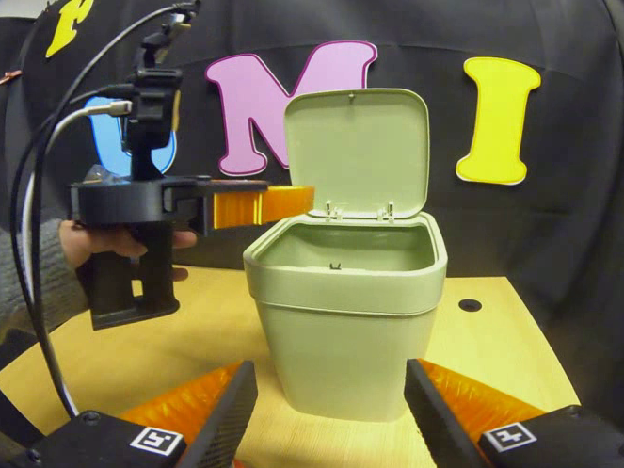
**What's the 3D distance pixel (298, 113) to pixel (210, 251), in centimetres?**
About 57.8 cm, straight-line.

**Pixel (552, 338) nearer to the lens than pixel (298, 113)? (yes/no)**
No.

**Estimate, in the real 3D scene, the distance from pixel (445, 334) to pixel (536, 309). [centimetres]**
Just about 41.4 cm.

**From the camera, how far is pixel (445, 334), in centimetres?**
Around 50.8 cm.

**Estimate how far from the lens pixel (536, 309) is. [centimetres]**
The depth is 66.1 cm.

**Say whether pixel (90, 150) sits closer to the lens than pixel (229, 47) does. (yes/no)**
No.

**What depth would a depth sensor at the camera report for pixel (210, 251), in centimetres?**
Depth: 82.7 cm.

